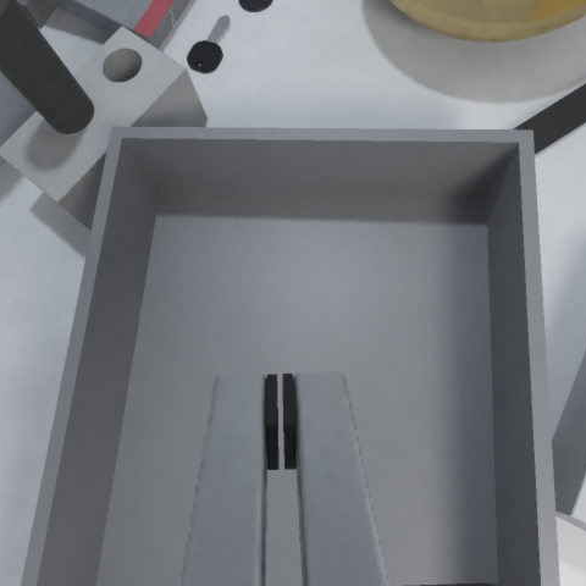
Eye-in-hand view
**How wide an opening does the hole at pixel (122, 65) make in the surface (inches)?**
Approx. 0.9 inches.

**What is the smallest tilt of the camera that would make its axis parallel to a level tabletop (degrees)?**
Approx. 73°.

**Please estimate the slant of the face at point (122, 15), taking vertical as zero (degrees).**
Approx. 78°.

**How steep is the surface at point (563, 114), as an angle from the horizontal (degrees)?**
Approx. 0°.

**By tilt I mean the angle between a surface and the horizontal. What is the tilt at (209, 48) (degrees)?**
Approx. 1°.

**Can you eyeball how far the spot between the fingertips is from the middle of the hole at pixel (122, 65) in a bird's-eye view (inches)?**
Approx. 8.1 inches.

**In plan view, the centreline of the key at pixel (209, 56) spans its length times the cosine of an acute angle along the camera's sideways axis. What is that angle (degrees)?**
Approx. 65°.

